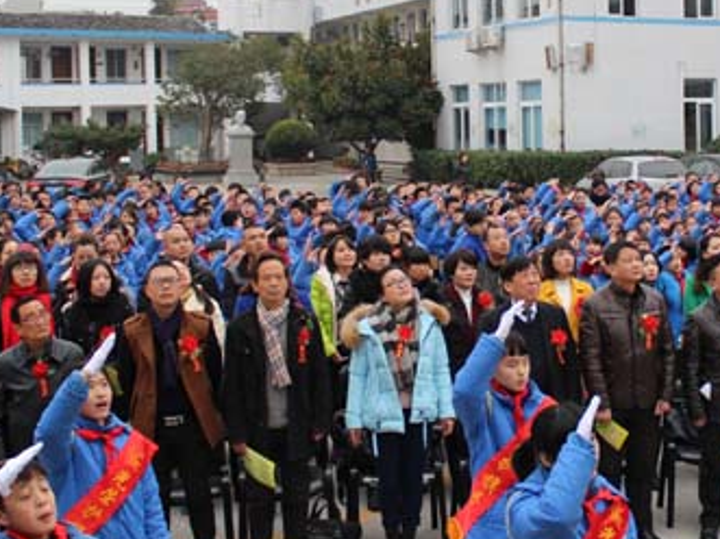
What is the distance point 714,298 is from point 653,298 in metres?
0.37

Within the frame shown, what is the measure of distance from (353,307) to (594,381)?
4.41 feet

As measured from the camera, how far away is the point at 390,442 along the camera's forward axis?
6.18 m

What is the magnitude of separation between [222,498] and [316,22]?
41663 mm

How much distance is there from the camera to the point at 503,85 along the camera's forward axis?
30828 mm

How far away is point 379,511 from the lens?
709cm

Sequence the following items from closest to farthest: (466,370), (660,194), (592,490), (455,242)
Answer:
1. (592,490)
2. (466,370)
3. (455,242)
4. (660,194)

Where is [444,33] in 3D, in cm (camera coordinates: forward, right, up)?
(3322, 229, 641)

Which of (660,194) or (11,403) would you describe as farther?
(660,194)

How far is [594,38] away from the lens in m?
28.0

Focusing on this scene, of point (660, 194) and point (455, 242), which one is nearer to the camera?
point (455, 242)

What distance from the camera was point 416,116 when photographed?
33.1m

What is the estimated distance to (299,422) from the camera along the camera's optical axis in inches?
241

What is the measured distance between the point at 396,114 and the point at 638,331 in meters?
27.2

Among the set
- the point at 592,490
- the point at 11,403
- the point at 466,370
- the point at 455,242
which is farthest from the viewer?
the point at 455,242

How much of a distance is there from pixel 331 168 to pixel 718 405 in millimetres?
35693

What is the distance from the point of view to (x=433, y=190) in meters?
13.6

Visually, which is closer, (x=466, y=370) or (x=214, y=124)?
(x=466, y=370)

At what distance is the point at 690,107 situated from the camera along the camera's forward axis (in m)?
29.3

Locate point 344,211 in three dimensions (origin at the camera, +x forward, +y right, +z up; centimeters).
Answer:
(1327, -15, 62)

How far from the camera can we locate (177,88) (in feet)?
151

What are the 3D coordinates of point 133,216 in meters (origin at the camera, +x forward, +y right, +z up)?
(12.44, -2.18, 0.53)

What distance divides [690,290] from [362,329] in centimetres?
241
